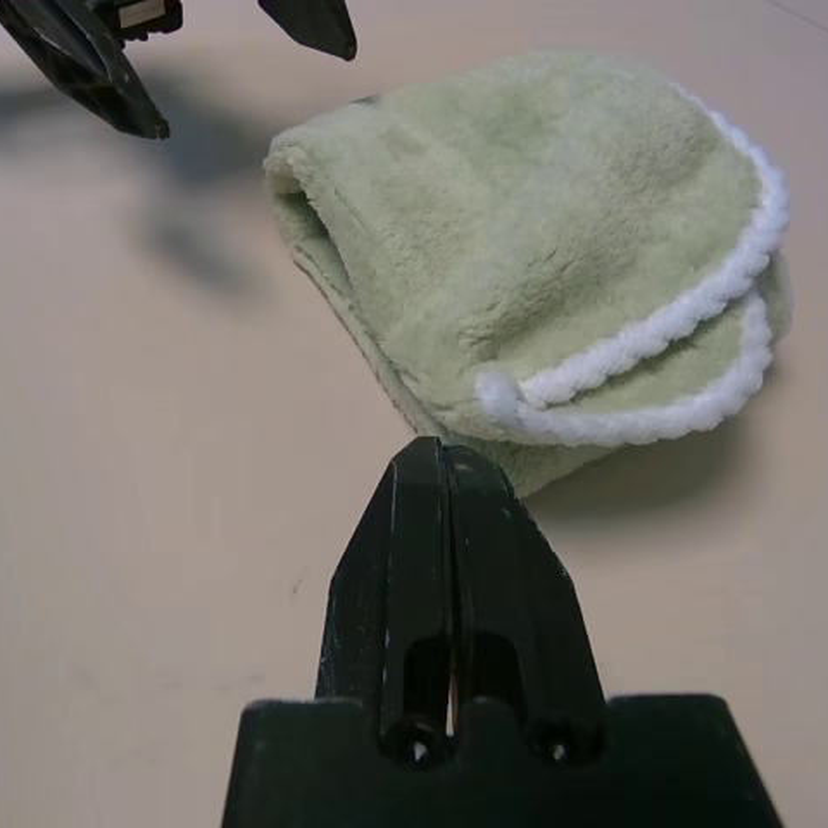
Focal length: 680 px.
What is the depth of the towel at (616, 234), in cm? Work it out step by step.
Physical span ≈ 13.6 cm
Edge pixels: (350, 331), (781, 174)
Span in pixels = √((781 - 350)² + (331 - 174)²) = 459 px
Depth = focal length × physical span / span in pixels = 680 × 13.6 / 459 = 20.1 cm
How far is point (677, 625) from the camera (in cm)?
17.2
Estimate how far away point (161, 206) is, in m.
0.268
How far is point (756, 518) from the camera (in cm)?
19.2
